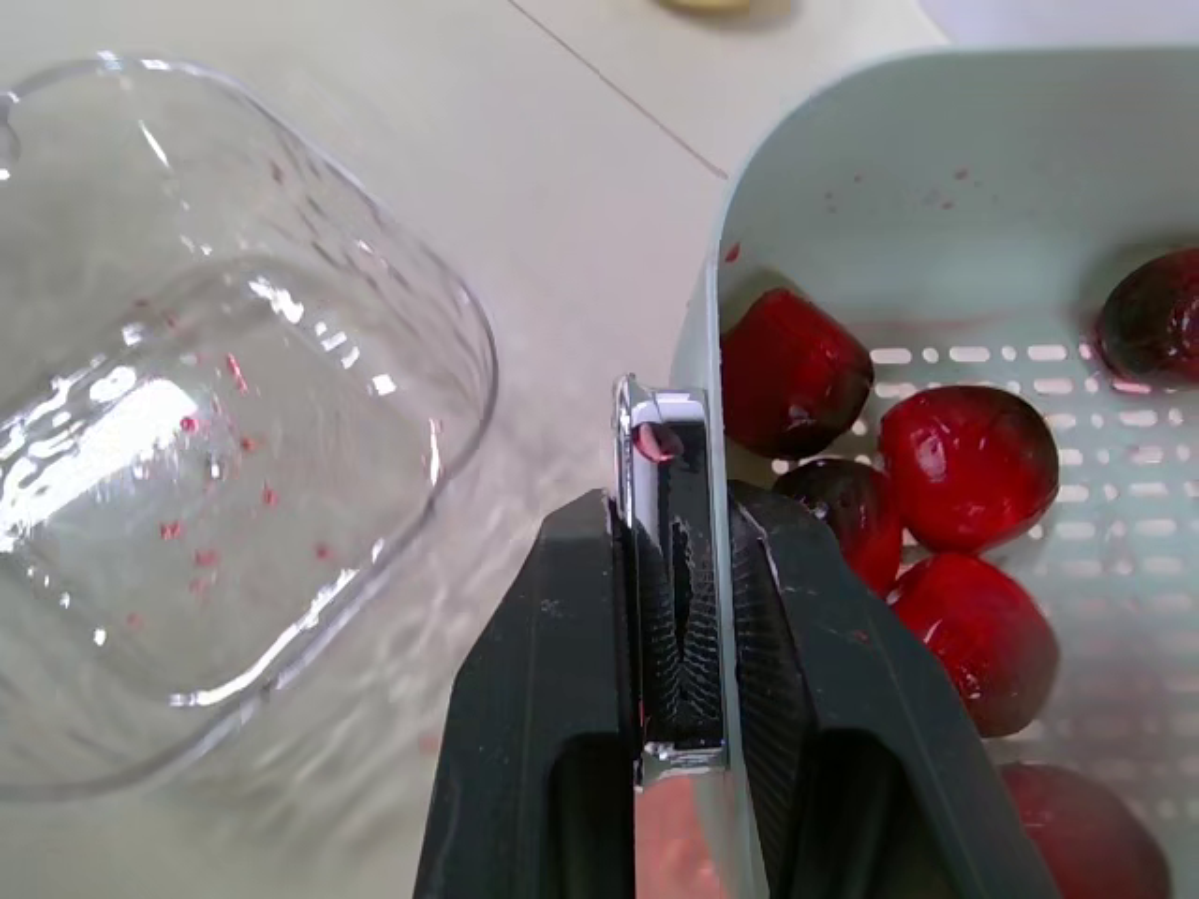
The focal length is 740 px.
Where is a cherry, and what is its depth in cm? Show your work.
Position in the image: (1001, 684)
Opposite edges: (929, 558), (1037, 711)
Size in the image = sqrt((1037 - 929)**2 + (711 - 558)**2) = 187 px
True size ~ 3.1 cm
Depth = focal length * true size / size in the image = 740 * 3.1 / 187 = 12.3 cm
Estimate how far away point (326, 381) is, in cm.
24.5
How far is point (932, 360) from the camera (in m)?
0.154
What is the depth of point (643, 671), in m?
0.075
